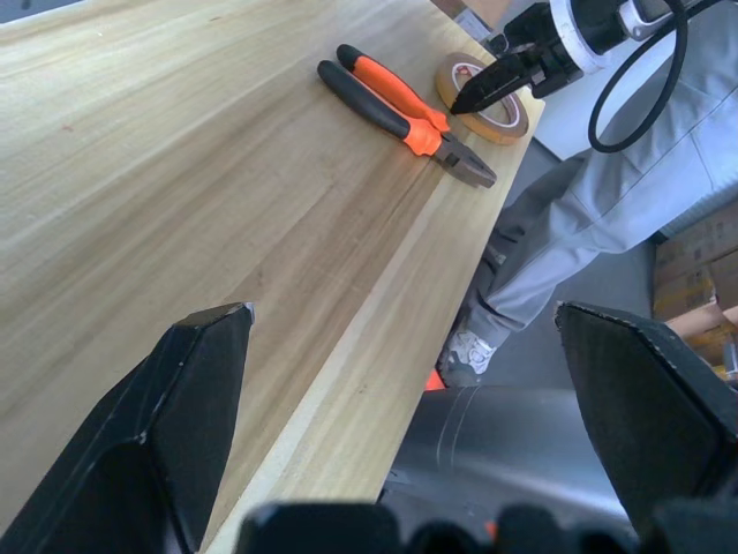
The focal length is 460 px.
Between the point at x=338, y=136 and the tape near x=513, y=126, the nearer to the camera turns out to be the point at x=338, y=136.
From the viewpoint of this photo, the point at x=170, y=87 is 26.6 cm away.
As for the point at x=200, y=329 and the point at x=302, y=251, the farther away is the point at x=302, y=251.
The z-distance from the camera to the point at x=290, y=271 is 24.3 cm.
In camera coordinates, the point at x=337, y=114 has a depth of 32.5 cm.
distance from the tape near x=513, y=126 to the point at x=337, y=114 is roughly 18.1 cm
